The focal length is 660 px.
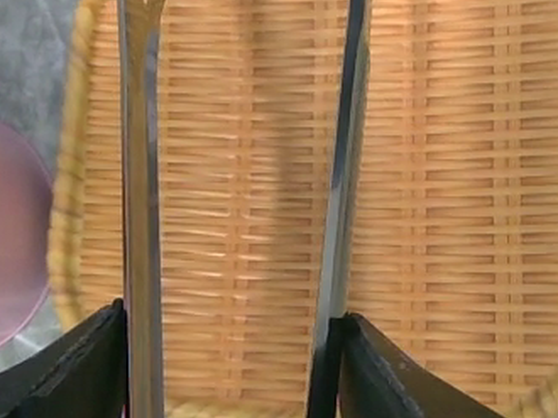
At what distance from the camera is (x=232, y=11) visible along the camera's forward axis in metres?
0.255

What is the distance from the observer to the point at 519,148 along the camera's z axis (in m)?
0.233

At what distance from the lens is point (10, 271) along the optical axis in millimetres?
236

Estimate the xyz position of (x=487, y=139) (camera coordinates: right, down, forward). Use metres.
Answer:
(0.073, -0.024, 0.236)

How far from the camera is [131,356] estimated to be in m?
0.138

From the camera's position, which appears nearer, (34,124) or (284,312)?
(284,312)

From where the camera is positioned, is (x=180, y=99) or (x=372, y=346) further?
(x=180, y=99)

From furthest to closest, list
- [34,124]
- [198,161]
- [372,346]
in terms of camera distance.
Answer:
[34,124]
[198,161]
[372,346]

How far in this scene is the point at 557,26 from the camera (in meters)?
0.232

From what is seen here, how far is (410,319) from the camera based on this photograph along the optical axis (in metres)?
0.232

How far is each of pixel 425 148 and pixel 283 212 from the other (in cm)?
5.6

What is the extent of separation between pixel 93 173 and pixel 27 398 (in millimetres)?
168

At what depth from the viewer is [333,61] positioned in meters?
0.250

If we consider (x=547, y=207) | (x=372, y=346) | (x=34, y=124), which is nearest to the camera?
(x=372, y=346)

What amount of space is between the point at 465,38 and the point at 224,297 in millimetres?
127

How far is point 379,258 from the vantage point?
23.8cm

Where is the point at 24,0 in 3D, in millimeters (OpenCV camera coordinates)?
(-109, -89, 285)

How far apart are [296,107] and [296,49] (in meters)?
0.022

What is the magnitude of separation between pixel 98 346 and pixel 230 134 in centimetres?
14.2

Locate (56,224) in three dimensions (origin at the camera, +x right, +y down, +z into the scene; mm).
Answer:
(-83, 6, 243)

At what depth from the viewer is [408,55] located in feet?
0.805
